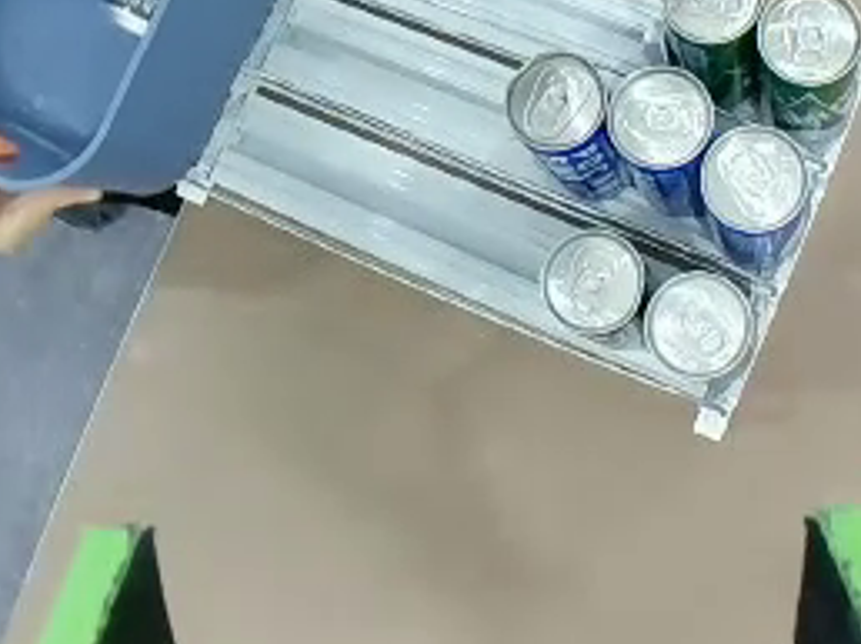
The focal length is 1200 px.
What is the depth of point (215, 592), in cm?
71.6
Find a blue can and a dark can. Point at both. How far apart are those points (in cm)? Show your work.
Blue can: at (558, 91), depth ≈ 58.7 cm
Dark can: at (662, 121), depth ≈ 56.9 cm
Difference in the image plane ≈ 5.1 cm
Depth difference = 58.7 - 56.9 = 1.8 cm
Total distance = √(difference in the image plane² + depth difference²) = √(5.1² + 1.8²) = 5.4 cm
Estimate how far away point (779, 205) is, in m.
0.549
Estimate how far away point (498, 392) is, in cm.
70.4
